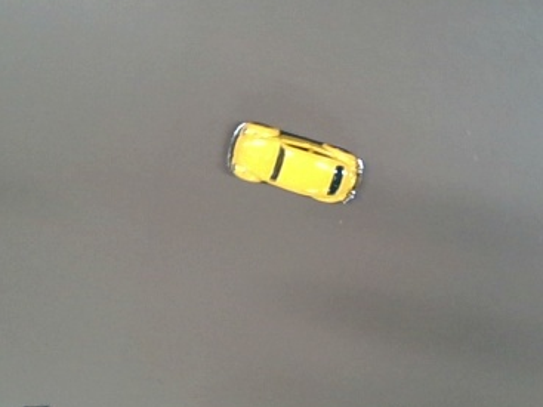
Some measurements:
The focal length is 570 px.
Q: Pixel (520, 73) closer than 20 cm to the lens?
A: no
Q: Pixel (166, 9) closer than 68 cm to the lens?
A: yes
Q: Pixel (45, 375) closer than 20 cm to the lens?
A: no
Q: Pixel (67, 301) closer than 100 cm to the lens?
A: yes
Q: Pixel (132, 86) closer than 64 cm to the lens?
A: yes
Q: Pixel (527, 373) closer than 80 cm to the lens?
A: yes
